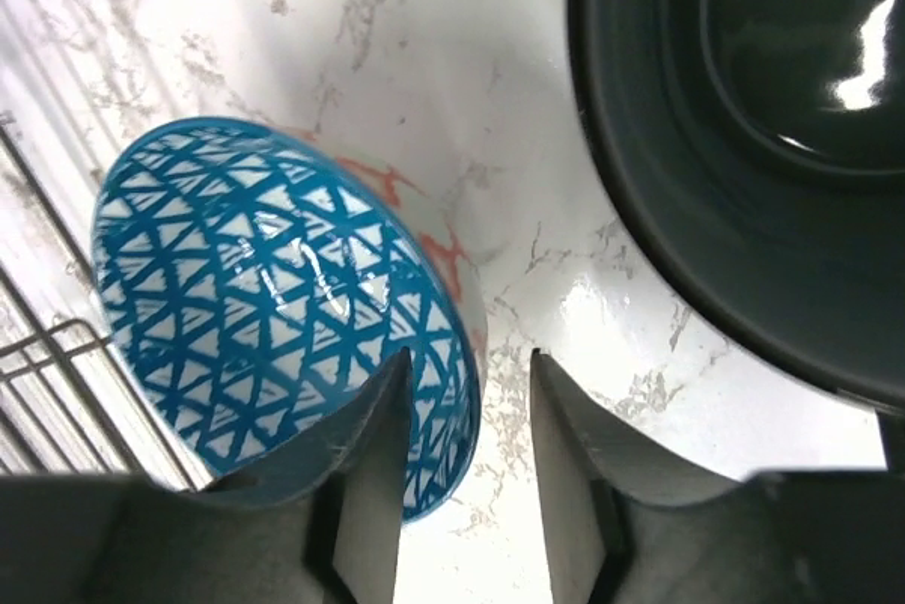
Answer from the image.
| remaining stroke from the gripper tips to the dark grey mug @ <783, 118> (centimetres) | 3.4 |
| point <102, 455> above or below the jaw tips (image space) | below |
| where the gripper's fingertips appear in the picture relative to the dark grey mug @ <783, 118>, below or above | below |
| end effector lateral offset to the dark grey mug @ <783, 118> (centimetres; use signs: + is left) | -7.2 |
